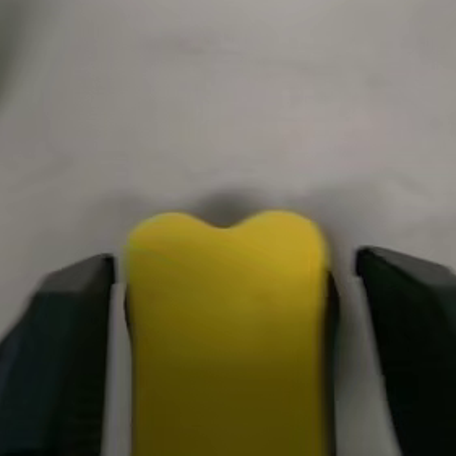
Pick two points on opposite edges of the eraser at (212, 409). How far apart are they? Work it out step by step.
Physical span: about 2.9 cm
Edge pixels: (133, 409), (333, 409)
Apparent span = 333 - 133 = 200 px
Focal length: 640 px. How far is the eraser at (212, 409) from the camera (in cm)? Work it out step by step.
Depth = focal length * physical span / apparent span = 640 * 2.9 / 200 = 9.3 cm
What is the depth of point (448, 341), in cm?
7.4
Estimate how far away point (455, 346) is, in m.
0.07
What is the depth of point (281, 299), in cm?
9.5
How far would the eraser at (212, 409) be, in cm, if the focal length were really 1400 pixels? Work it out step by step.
Depth = focal length * physical span / apparent span = 1400 * 2.9 / 200 = 20.3 cm
